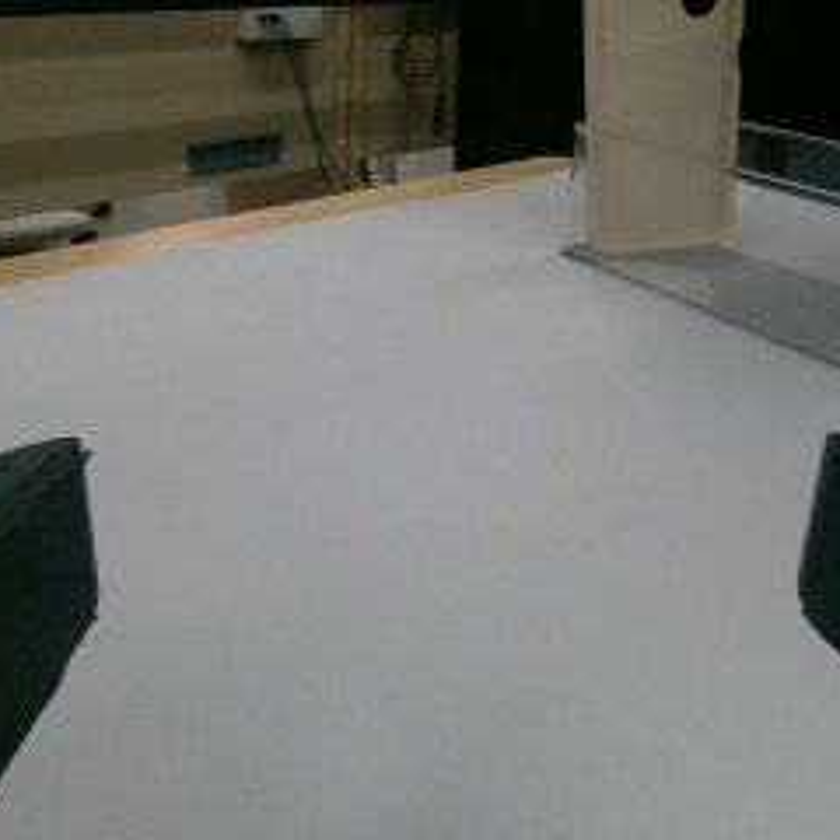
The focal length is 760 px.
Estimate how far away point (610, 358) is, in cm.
34.2
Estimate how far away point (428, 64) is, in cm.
168.6
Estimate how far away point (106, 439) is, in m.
0.278
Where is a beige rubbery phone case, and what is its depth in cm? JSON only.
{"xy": [659, 50], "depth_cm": 41.3}
